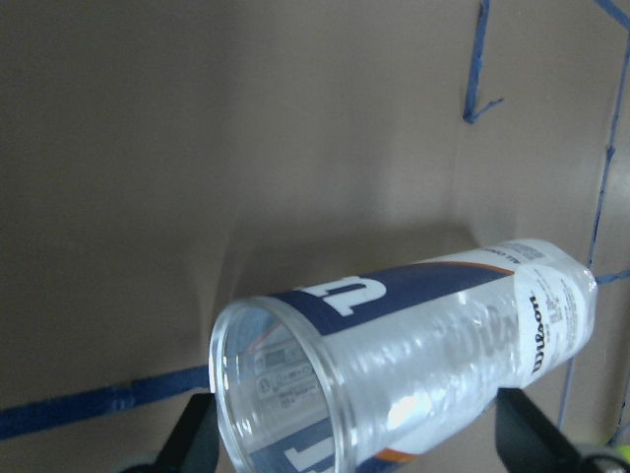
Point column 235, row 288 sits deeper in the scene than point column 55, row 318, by 41mm.
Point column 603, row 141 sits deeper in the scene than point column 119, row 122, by 265mm.
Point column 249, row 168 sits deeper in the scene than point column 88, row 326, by 29mm.
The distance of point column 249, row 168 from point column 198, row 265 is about 42mm.
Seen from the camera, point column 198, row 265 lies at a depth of 171mm.
